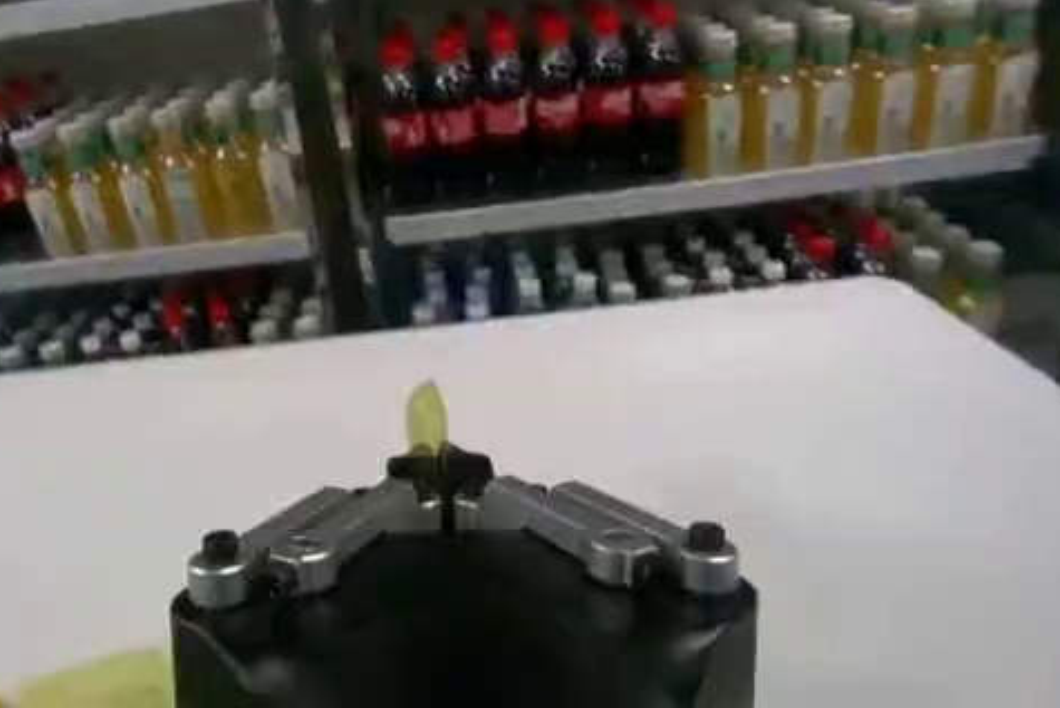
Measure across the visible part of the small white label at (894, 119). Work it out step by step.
Actual size ~ 10.5 cm
Opposite edges: (892, 151), (899, 71)
Size in pixels = sqrt((899 - 892)**2 + (151 - 71)**2) = 80 px
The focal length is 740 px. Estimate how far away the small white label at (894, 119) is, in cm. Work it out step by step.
Depth = focal length * actual size / size in pixels = 740 * 10.5 / 80 = 97.1 cm
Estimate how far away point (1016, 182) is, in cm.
104.8
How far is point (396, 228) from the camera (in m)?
1.06
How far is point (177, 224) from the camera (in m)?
1.11
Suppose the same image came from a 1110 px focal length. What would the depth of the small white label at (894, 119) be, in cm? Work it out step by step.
Depth = focal length * actual size / size in pixels = 1110 * 10.5 / 80 = 145.7 cm
